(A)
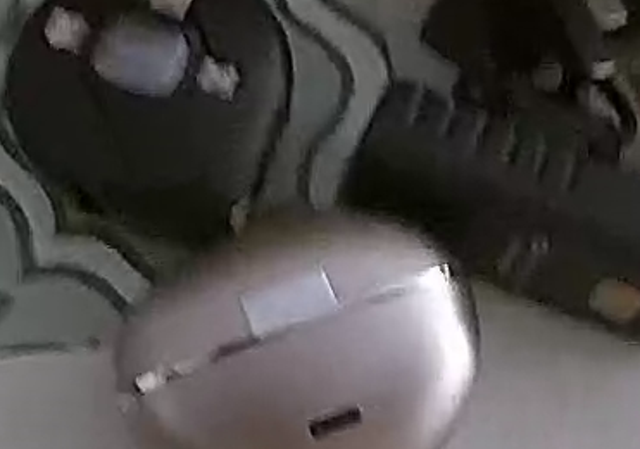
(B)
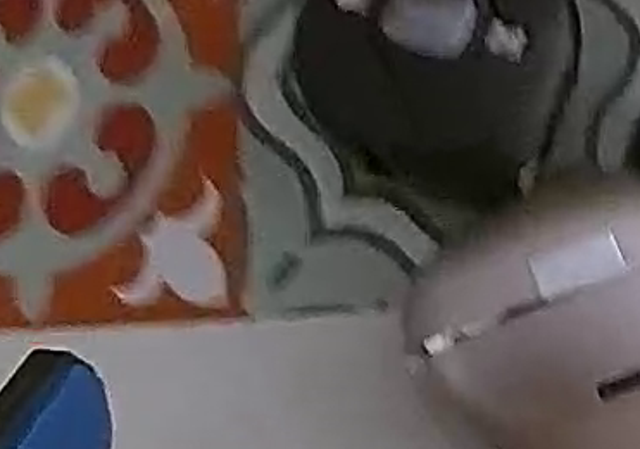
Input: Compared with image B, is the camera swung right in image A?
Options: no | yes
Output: yes
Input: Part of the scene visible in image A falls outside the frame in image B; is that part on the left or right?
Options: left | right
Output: right
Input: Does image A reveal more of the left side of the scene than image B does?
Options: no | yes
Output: no
